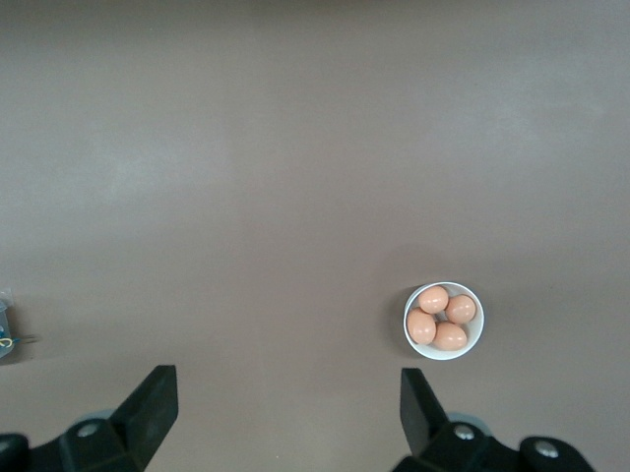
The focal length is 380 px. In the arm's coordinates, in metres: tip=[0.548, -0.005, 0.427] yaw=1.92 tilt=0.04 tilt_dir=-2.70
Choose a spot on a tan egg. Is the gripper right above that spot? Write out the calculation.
Tan egg: at (420, 324)
Where the gripper would land: (308, 253)
Offset right in the picture: about 0.163 m
Offset up in the picture: about -0.102 m
Picture right, in the arm's axes = (cos(yaw), sin(yaw)) = (cos(1.92), sin(1.92)) = (-0.342, 0.940)
Picture up, in the arm's axes = (-sin(yaw), cos(yaw)) = (-0.940, -0.342)
Move = offset right * picture right + offset up * picture up = 0.163 * (-0.342, 0.940) + (-0.102) * (-0.940, -0.342) = (0.040, 0.188) m
Goal = tip + move = (0.548, -0.005) + (0.040, 0.188) = (0.588, 0.183) m
Distance to move = sqrt(0.040^2 + 0.188^2) = 0.192 m
Lined up (within 0.02 m)? 0.192 >= 0.02, so no
